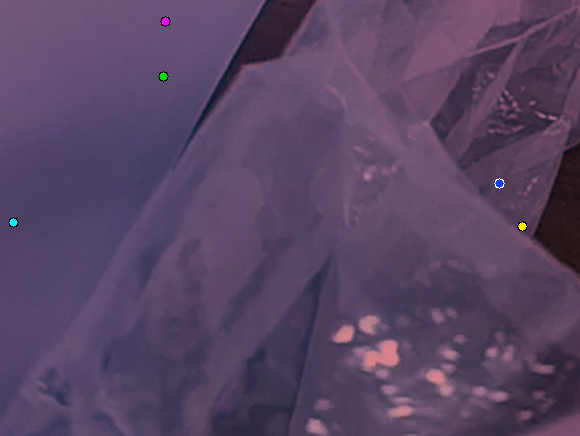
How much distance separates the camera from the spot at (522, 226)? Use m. 0.289
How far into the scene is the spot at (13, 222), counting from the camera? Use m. 0.574
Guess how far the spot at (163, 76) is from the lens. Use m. 0.604
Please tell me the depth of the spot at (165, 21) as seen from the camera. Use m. 0.590
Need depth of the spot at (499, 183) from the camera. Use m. 0.292
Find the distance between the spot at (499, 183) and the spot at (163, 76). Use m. 0.389
